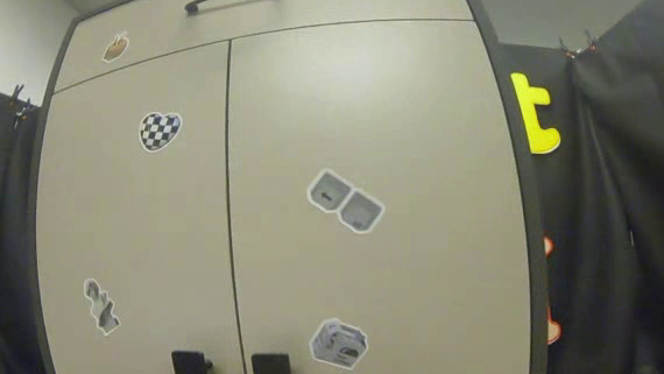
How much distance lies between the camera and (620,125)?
0.73m

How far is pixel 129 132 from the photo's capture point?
0.35 meters

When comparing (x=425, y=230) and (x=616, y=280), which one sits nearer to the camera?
(x=425, y=230)

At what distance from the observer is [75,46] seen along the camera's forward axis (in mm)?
426

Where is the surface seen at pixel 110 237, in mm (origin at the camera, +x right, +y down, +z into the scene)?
(-220, 47, 323)

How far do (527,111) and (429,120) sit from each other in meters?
0.82

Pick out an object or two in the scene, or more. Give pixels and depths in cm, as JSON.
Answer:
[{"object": "shut shoe cabinet", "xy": [289, 289], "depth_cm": 28.2}]

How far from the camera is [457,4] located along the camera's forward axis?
328 mm

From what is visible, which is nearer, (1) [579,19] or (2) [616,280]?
(2) [616,280]

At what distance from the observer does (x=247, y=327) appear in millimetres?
277

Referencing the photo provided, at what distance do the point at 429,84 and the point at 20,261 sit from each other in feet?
1.82

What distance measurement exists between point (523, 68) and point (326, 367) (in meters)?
1.13

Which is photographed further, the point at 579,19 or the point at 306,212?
the point at 579,19

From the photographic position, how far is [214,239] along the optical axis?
304 mm

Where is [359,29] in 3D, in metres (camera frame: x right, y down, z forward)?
(0.025, -0.175, 0.338)

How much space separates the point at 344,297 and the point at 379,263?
0.04 meters

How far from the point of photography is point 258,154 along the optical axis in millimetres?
317

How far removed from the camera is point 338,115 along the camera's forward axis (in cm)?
31.6
